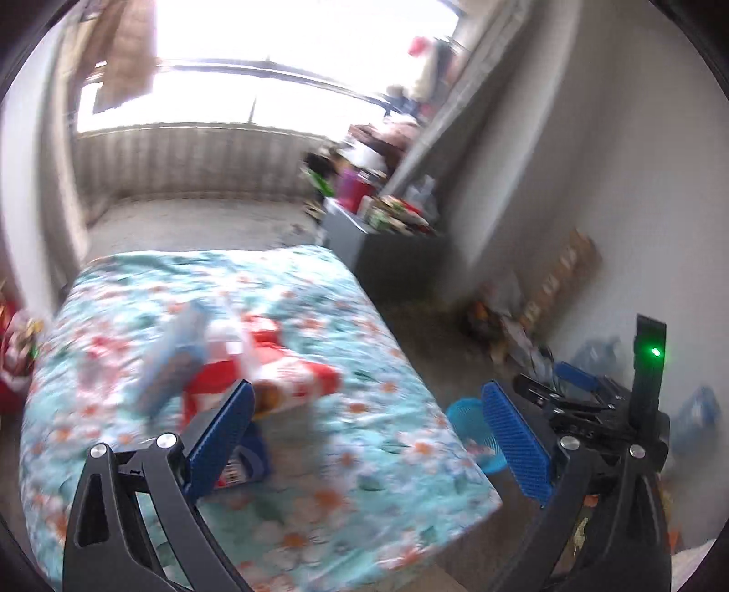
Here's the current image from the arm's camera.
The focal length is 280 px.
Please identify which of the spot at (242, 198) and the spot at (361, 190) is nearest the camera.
spot at (361, 190)
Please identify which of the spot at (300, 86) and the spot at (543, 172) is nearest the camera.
spot at (543, 172)
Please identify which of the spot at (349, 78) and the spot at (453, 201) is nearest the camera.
spot at (453, 201)
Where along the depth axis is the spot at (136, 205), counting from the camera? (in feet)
4.7
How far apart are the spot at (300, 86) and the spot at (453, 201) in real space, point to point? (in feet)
4.6
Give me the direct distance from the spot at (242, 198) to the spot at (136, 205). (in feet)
2.9
